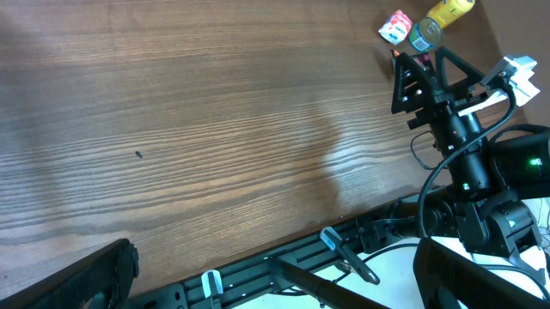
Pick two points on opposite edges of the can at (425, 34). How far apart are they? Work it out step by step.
True size ≈ 7.6 cm
Edges: (412, 45), (438, 25)
Size in pixels = √((438 − 412)² + (45 − 25)²) = 33 px
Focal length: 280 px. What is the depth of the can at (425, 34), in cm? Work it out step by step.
Distance from the camera = focal length × true size ÷ size in pixels = 280 × 7.6 ÷ 33 = 64.5 cm
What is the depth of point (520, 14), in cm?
83.8
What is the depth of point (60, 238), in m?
0.372
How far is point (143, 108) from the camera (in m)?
0.439
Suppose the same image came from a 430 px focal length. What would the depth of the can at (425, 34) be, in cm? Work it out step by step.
Distance from the camera = focal length × true size ÷ size in pixels = 430 × 7.6 ÷ 33 = 99.0 cm
